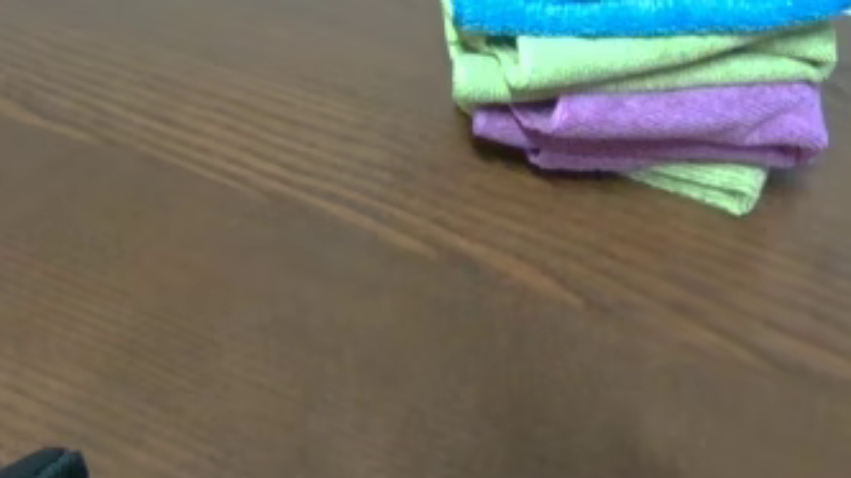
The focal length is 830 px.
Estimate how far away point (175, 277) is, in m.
0.31
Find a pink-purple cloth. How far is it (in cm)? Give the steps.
Pixel: (747, 123)
Edges: (474, 133), (823, 122)
Size in the image = √((823 − 474)² + (133 − 122)²) = 349 px
True size ≈ 15.0 cm
Depth = focal length × true size ÷ size in the image = 830 × 15.0 ÷ 349 = 35.7 cm
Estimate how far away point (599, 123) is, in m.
0.34
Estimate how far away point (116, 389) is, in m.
0.27
